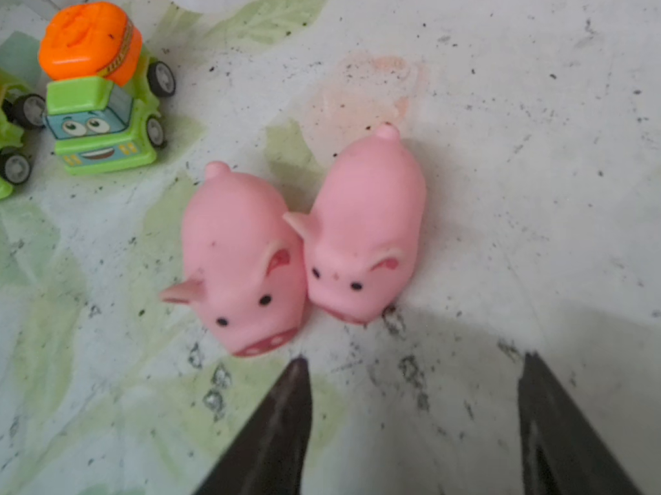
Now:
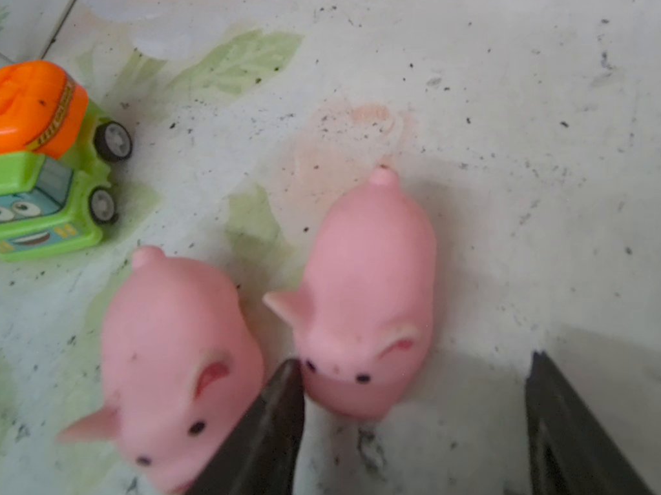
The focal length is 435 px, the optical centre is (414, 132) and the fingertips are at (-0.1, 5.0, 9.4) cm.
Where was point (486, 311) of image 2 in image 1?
[485, 217]
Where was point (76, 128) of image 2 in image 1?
[134, 63]
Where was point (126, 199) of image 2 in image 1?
[173, 128]
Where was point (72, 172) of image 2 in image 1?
[132, 99]
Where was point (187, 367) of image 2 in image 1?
[259, 252]
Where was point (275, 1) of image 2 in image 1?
out of view
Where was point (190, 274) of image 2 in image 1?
[254, 184]
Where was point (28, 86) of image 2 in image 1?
[97, 21]
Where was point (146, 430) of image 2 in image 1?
[226, 298]
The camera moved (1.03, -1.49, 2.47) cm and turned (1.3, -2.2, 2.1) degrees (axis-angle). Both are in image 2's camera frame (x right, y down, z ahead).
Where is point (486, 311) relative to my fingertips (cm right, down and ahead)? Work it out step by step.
Same point in image 1: (485, 217)
Lens distortion: small
Without the rotation = (485, 217) rotated by (-1.3, 2.2, -2.1) degrees = (506, 225)
Parallax in y = 225 − 311 = -86 px
Pixels from centre = 225 − 132 = 93 px
Depth = (focal length × move down − pixels from centre × move ahead) / parallax = (435 × (-1.49) − 93 × 2.47) / (-86) = (-648.15 − 229.71) / (-86) = -877.86 / (-86) = 10.2 cm
Right of the camera ≈ 1.7 cm
Down from the camera ≈ 3.9 cm
From the fingertips = (right, down, depth) − fingertips = (1.7, 3.9, 10.2) − (-0.1, 5.0, 9.4) = (1.8, -1.1, 0.8) cm
Would the fingertips close on that exact spot? maybe
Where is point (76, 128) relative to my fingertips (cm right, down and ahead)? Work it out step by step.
Same point in image 1: (134, 63)
Lens distortion: small
Without the rotation = (134, 63) rotated by (-1.3, 2.2, -2.1) degrees = (156, 84)
Parallax in x = 156 − 76 = 80 px
Pixels from centre = 156 − 414 = -258 px
Depth = (focal length × move right − pixels from centre × move ahead) / parallax = (435 × 1.03 − (-258) × 2.47) / 80 = (448.05 − (-637.26)) / 80 = 1085.31 / 80 = 13.6 cm
Right of the camera = (x − centre x) × depth / focal length = (76 − 414) × 13.6 / 435 = -10.6 cm
Down from the camera = (y − centre y) × depth / focal length = (128 − 132) × 13.6 / 435 = -0.1 cm
From the fingertips = (right, down, depth) − fingertips = (-10.6, -0.1, 13.6) − (-0.1, 5.0, 9.4) = (-10.5, -5.1, 4.2) cm
Would the fingertips close on that exact spot? no
